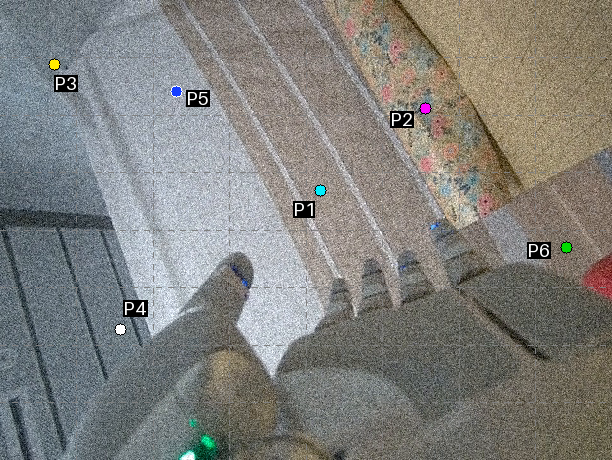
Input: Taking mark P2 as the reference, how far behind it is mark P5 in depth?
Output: around 33.5 centimeters
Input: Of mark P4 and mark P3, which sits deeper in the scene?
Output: mark P4
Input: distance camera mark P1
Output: around 58.6 centimeters
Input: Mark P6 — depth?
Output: around 33.2 centimeters
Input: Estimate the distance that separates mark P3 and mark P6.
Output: around 130.7 centimeters
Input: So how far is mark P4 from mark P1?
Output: around 132.1 centimeters
